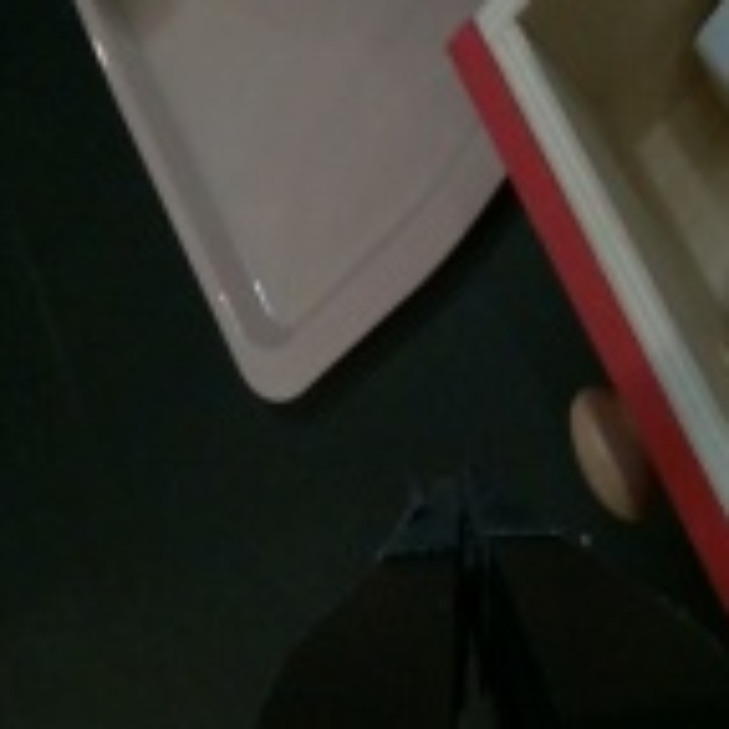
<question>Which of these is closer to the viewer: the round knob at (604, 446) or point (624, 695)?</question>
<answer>That would be point (624, 695).</answer>
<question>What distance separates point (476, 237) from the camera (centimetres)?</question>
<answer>Looks like 24.6 cm.</answer>
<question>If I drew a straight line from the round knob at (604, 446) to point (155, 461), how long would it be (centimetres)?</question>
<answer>18.6 cm</answer>
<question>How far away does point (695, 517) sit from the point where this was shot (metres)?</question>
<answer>About 0.119 m from the camera.</answer>
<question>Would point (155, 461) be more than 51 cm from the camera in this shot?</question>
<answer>no</answer>
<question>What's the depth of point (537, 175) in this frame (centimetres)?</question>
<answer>Around 13.6 cm.</answer>
